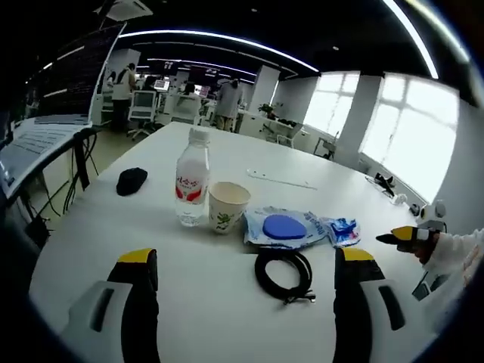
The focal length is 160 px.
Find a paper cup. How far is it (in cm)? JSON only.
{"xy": [228, 206], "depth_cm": 25.0}
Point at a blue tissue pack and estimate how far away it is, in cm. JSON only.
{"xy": [343, 229], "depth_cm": 37.0}
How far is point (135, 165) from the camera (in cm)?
39.0
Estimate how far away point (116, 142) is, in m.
2.00
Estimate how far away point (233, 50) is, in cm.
396.2
